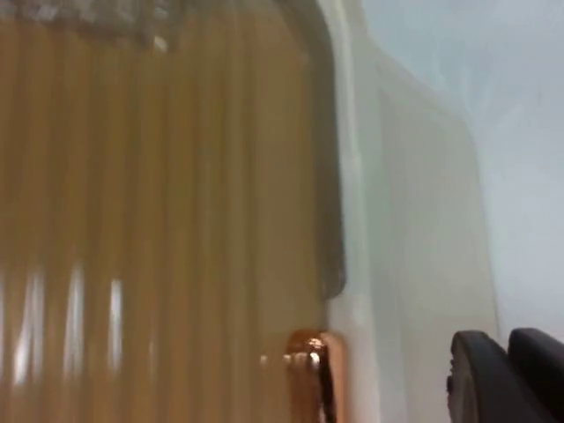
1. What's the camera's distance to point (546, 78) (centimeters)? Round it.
24 centimeters
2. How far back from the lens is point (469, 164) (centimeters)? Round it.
26 centimeters
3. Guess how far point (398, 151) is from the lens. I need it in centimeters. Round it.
22 centimeters
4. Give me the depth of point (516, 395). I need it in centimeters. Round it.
9 centimeters
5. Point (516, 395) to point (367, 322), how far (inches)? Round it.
3 inches
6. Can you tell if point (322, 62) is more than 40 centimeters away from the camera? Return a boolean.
False
